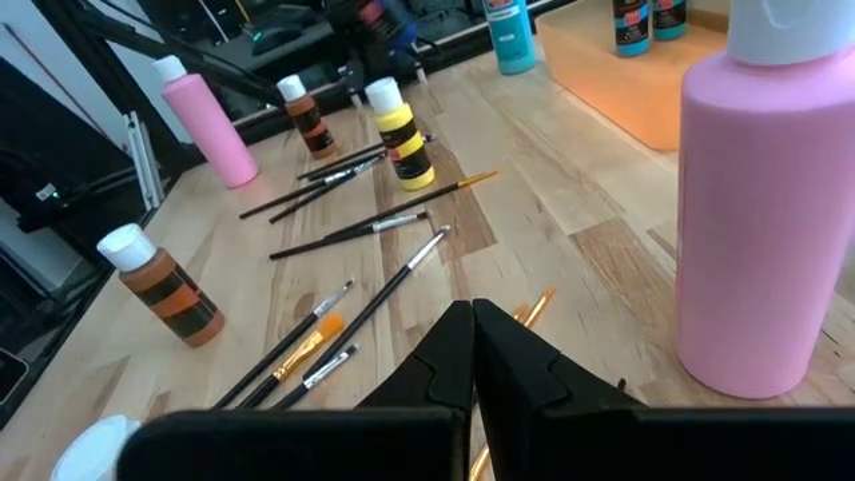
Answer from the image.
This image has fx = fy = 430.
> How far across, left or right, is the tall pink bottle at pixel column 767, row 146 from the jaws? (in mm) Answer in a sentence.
With respect to the gripper tips, the lateral displacement of the tall pink bottle at pixel column 767, row 146 is 81 millimeters right.
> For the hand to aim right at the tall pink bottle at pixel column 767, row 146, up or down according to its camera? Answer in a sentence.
As shown by the wrist cam, the gripper reaches the tall pink bottle at pixel column 767, row 146 in aim by moving up.
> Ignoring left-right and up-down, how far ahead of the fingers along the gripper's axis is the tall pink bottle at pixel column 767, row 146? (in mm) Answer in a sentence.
Only counting the approach direction, the tall pink bottle at pixel column 767, row 146 is forward of the fingertip plane by 24 millimeters.
